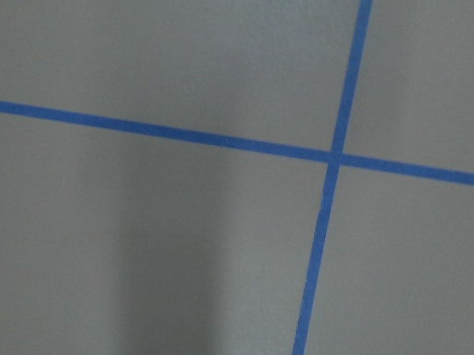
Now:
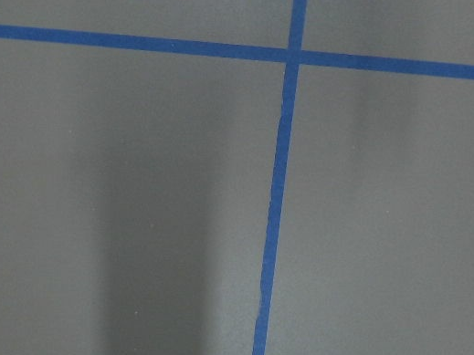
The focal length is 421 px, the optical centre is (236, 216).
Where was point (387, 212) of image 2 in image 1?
[410, 299]
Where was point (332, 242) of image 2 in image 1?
[360, 323]
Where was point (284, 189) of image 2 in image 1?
[319, 273]
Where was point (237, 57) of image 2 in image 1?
[285, 154]
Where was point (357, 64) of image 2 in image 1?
[391, 168]
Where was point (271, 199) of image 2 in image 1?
[307, 281]
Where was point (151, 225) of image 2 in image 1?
[195, 297]
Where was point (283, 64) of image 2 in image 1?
[326, 164]
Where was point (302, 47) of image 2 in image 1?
[344, 151]
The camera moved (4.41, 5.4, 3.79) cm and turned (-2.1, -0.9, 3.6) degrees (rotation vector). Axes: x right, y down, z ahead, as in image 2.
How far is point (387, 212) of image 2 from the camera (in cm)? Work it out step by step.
Same point in image 1: (410, 299)
Lens distortion: small
With the camera's turn undone = (410, 299) rotated by (2.1, 0.9, -3.6) degrees = (421, 272)
Disparity in y = 272 − 212 = 60 px
Pixels from centre = 272 − 216 = 56 px
Depth = (focal length × move down − pixels from centre × move ahead) / disparity = (421 × 5.4 − 56 × 3.79) / 60 = (2273.4 − 212.24) / 60 = 2061.16 / 60 = 34.4 cm
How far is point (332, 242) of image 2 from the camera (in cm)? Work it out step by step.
Same point in image 1: (360, 323)
Lens distortion: small
With the camera's turn undone = (360, 323) rotated by (2.1, 0.9, -3.6) degrees = (372, 299)
Disparity in y = 299 − 242 = 57 px
Pixels from centre = 299 − 216 = 83 px
Depth = (focal length × move down − pixels from centre × move ahead) / disparity = (421 × 5.4 − 83 × 3.79) / 57 = (2273.4 − 314.57) / 57 = 1958.83 / 57 = 34.4 cm
